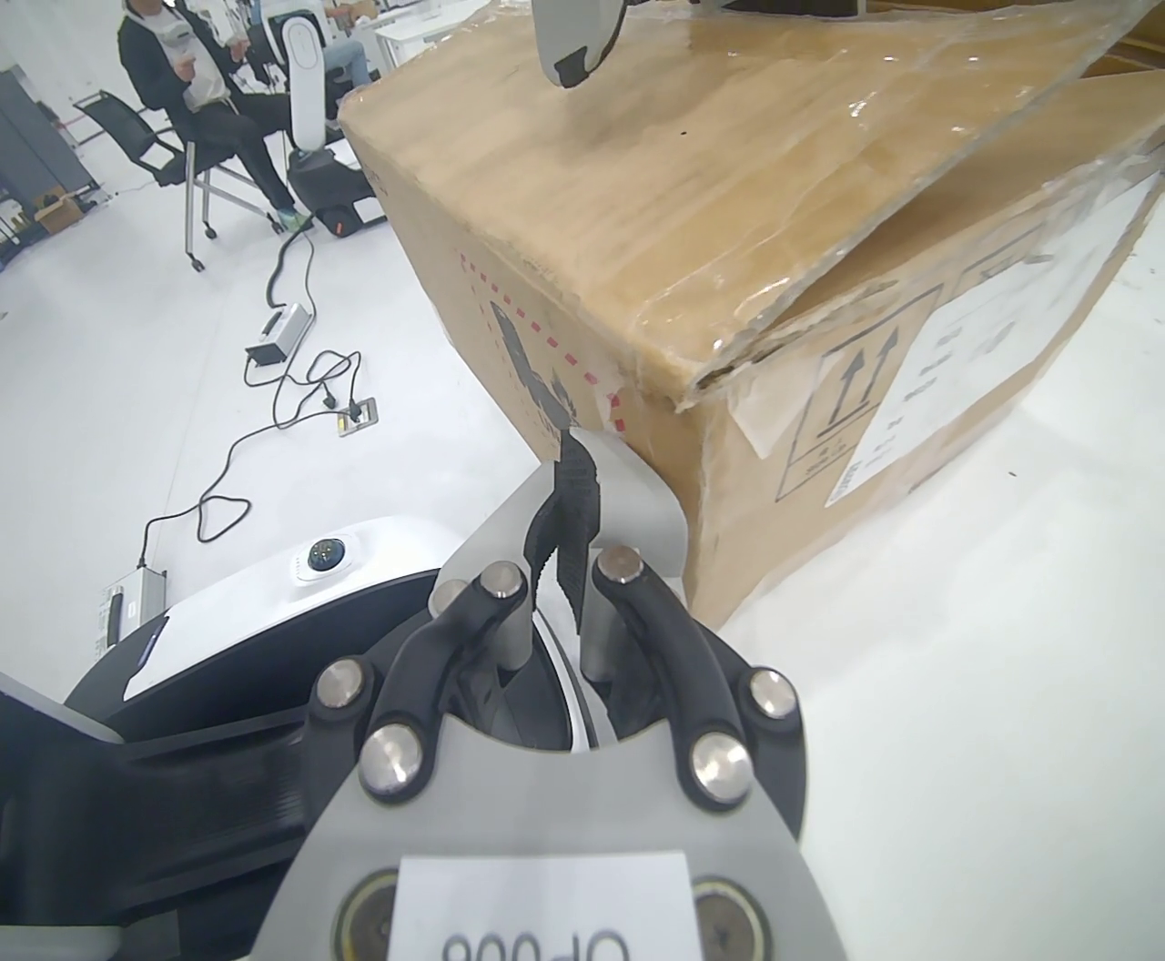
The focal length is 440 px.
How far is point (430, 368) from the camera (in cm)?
136.5
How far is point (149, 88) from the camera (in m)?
1.759
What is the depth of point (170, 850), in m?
0.395
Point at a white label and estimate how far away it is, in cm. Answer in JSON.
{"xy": [621, 905], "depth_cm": 4.4}
